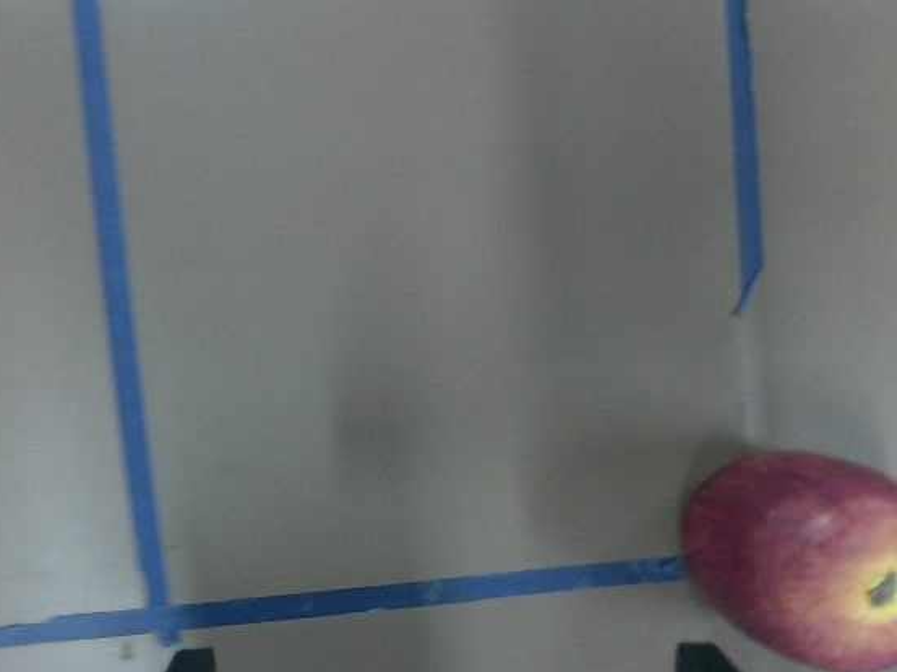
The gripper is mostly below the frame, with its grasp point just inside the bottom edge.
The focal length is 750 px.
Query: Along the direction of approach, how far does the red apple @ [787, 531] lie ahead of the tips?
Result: Approximately 8.7 centimeters.
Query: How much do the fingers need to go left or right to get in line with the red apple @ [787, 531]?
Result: About 11.9 centimeters right.
